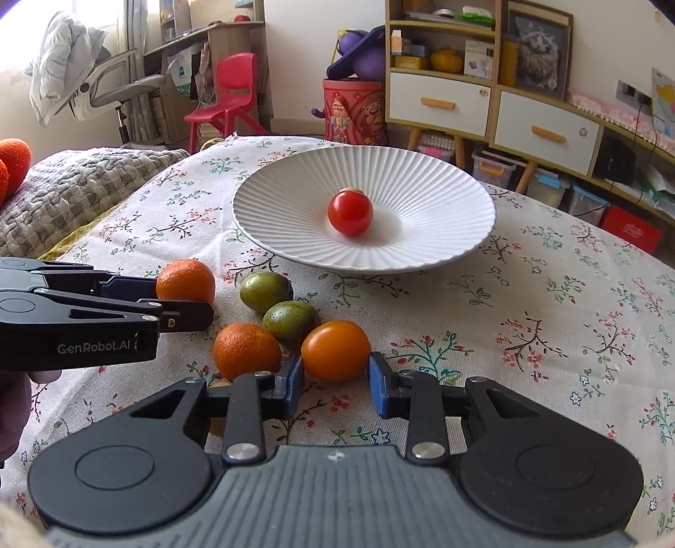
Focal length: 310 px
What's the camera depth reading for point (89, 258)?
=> 249 mm.
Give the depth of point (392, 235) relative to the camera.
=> 249 mm.
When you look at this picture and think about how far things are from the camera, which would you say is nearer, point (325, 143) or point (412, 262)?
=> Point (412, 262).
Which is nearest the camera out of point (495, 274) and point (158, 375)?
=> Point (158, 375).
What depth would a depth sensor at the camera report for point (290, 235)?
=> 219 mm.
